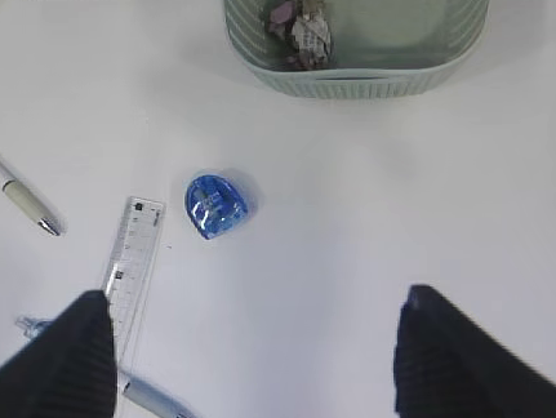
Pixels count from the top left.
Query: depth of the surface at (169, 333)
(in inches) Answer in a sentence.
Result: From where the picture was taken, the surface at (169, 333) is about 17.2 in away.
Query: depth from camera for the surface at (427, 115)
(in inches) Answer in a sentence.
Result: The scene depth at the surface at (427, 115) is 16.9 in.
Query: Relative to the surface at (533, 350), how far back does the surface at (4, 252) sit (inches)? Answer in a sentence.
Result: Along the optical axis, the surface at (4, 252) is offset behind the surface at (533, 350) by 2.5 in.
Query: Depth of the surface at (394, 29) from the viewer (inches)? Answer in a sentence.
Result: Along the camera's viewing axis, the surface at (394, 29) is 17.2 in out.
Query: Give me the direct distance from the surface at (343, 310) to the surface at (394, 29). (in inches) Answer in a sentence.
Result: The estimated distance from the surface at (394, 29) to the surface at (343, 310) is 7.7 in.
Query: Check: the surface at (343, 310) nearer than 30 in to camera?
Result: Yes
